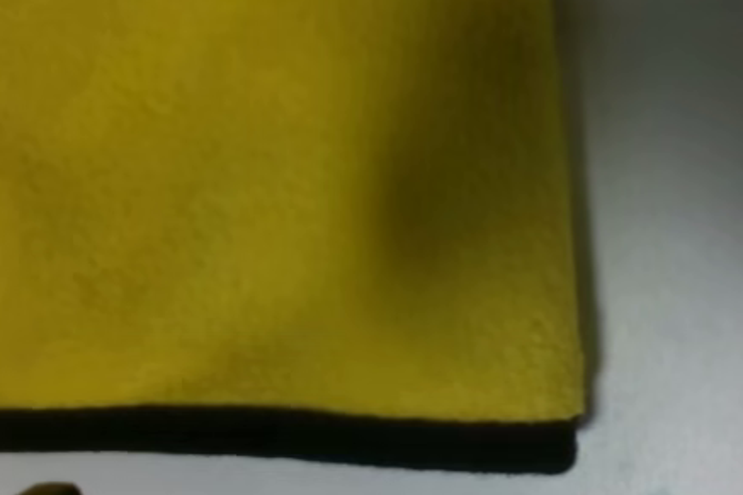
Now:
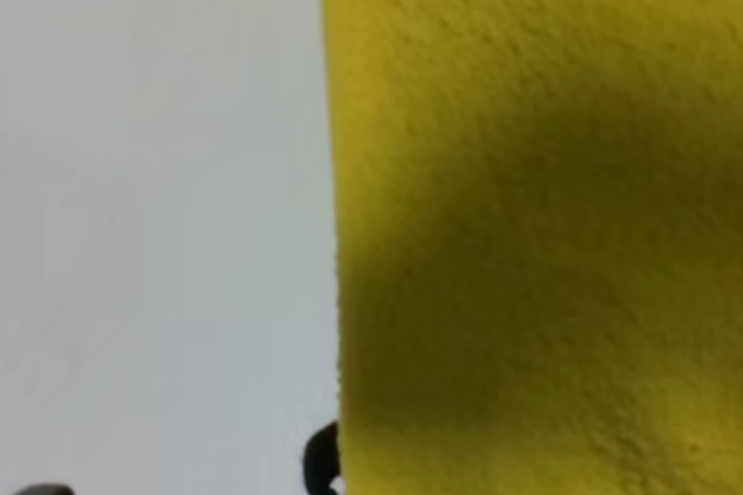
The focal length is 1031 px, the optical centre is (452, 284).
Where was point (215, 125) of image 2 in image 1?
out of view
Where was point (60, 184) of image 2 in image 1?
out of view
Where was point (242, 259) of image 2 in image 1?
out of view
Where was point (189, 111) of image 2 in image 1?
out of view
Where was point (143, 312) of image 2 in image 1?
out of view
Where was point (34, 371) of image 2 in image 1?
out of view
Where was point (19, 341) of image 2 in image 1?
out of view
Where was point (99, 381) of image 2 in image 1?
out of view
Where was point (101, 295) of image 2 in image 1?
out of view
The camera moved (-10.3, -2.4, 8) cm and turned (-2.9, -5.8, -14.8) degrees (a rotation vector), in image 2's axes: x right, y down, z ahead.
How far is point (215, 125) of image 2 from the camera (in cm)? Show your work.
Match in image 1: out of view, so can't triangulate
Depth ≈ 19.7 cm
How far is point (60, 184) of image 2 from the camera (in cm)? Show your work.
Match in image 1: out of view, so can't triangulate
Depth ≈ 22.0 cm
